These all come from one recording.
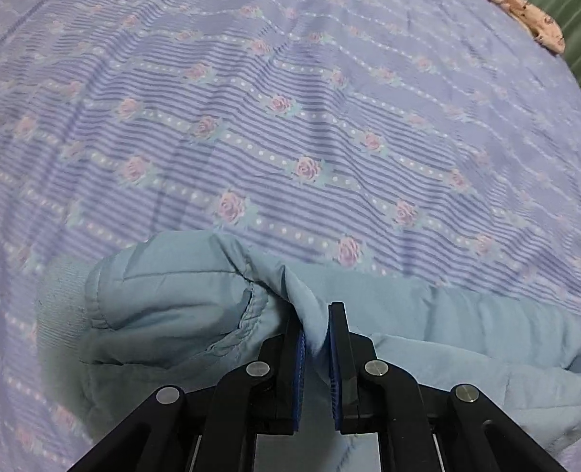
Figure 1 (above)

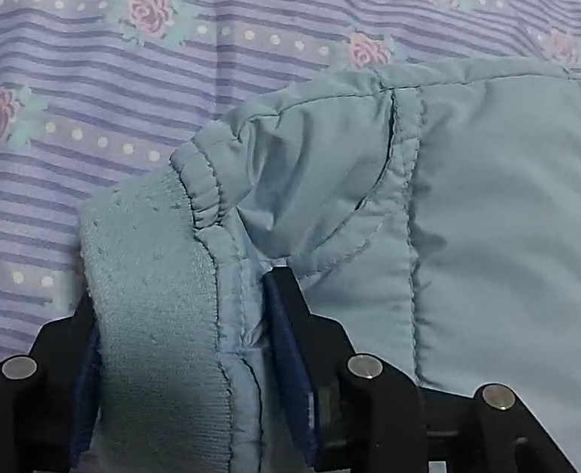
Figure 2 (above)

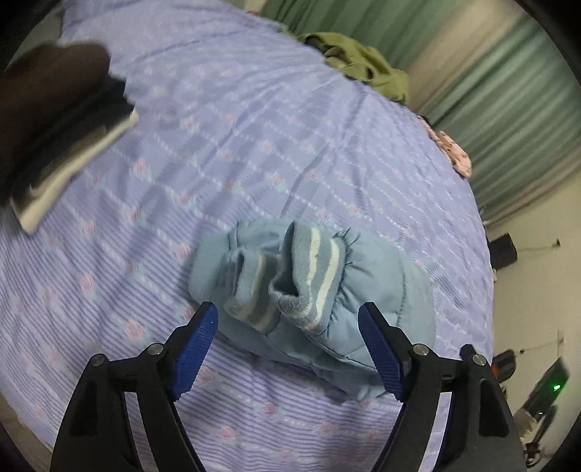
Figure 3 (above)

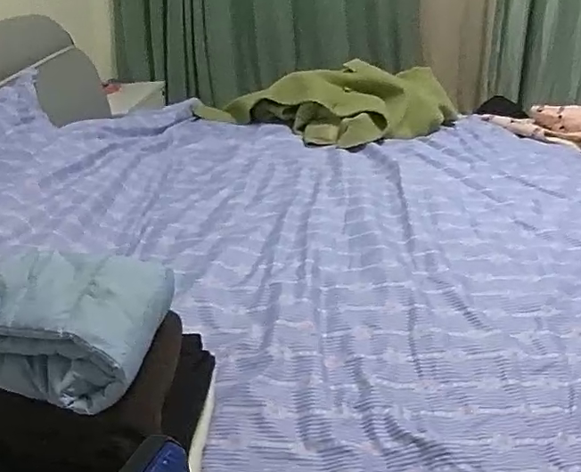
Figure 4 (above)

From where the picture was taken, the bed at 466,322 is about 80.3 centimetres away.
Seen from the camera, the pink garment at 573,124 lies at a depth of 156.9 centimetres.
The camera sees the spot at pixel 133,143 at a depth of 137.6 centimetres.
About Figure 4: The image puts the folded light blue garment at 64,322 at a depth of 49.1 centimetres.
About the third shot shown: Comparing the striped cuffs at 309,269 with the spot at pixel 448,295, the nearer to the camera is the striped cuffs at 309,269.
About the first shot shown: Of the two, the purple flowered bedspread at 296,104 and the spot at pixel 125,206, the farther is the purple flowered bedspread at 296,104.
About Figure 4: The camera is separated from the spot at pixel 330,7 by 234.1 centimetres.
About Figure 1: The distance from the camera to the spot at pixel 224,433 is 5.4 centimetres.
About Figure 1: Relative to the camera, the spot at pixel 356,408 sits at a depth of 6.5 centimetres.
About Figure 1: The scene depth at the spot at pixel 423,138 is 24.6 centimetres.
